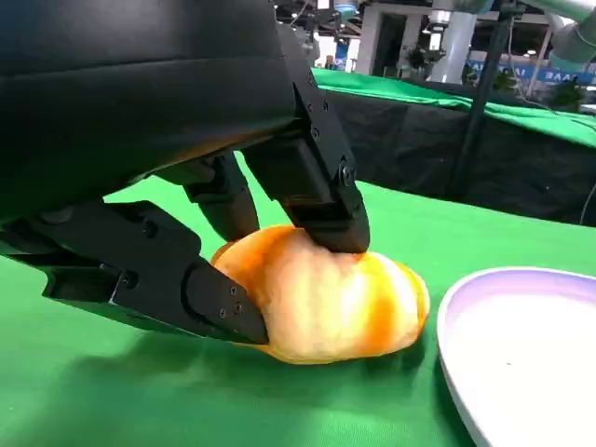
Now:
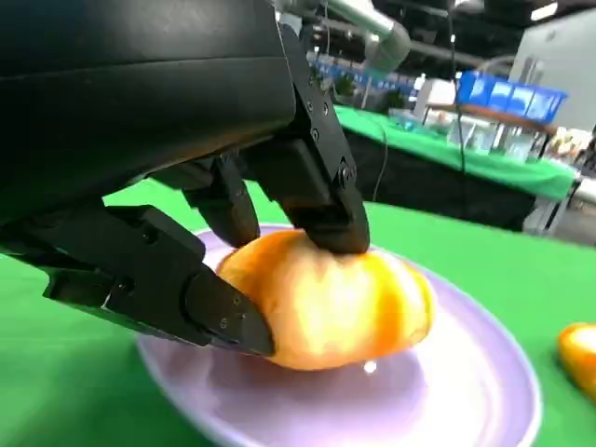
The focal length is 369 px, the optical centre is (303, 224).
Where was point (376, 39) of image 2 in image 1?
[569, 23]
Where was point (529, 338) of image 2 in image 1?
out of view
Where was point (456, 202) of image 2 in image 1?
out of view
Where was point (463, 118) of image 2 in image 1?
out of view
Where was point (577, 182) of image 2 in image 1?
out of view
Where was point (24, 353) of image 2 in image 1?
[332, 424]
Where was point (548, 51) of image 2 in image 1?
out of view
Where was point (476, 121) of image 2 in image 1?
out of view
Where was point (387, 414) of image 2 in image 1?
out of view
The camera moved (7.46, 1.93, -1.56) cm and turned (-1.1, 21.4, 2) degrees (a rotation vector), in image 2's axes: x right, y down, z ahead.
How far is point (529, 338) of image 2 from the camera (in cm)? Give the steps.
In image 1: out of view, so can't triangulate
Estimated depth ≈ 24.5 cm
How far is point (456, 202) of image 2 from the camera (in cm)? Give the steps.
In image 1: out of view, so can't triangulate
Estimated depth ≈ 83.8 cm
